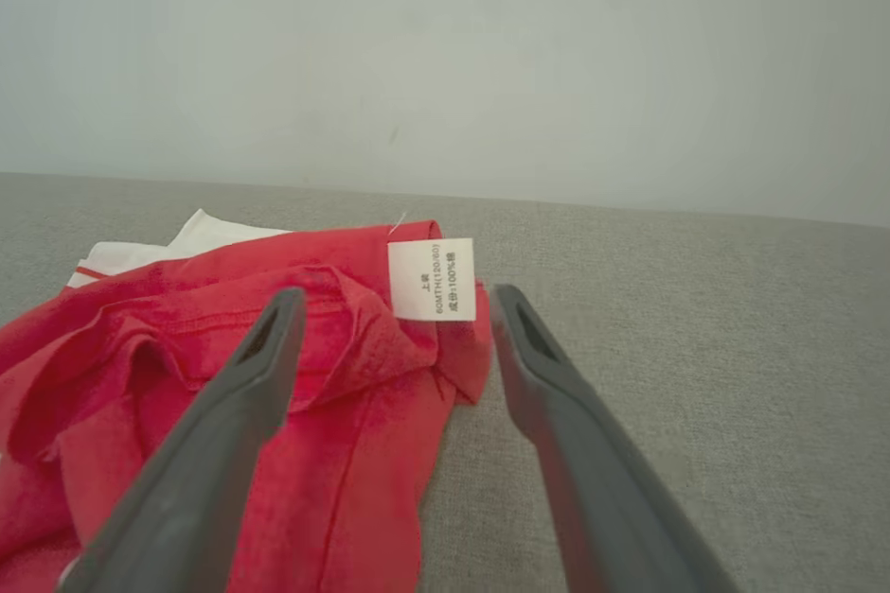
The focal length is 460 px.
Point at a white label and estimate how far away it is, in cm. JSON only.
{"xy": [432, 279], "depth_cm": 15.9}
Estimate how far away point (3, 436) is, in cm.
13.1
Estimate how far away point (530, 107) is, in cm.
46.7
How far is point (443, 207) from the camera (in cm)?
36.5
